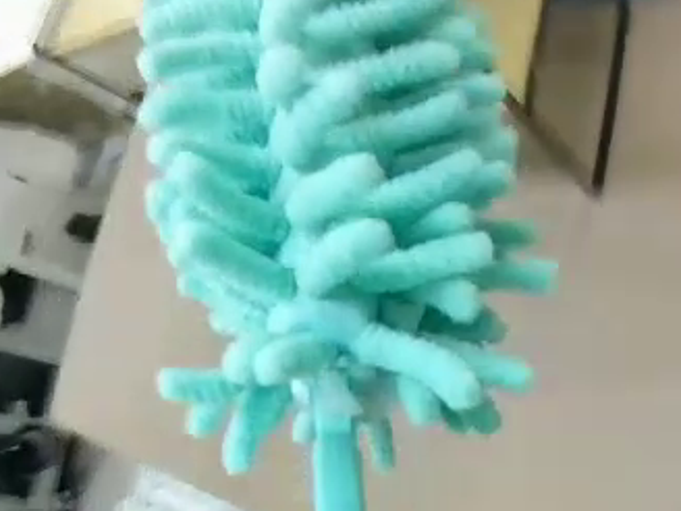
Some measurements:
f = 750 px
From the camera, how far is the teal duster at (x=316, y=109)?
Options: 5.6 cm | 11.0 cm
11.0 cm
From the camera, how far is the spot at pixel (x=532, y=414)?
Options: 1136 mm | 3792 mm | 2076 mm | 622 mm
622 mm
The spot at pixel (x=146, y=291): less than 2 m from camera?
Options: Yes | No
Yes
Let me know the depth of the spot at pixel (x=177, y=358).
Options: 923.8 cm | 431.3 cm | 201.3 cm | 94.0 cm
94.0 cm
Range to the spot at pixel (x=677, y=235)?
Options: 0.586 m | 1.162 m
0.586 m
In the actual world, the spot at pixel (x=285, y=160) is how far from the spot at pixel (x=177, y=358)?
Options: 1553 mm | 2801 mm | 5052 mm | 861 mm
861 mm
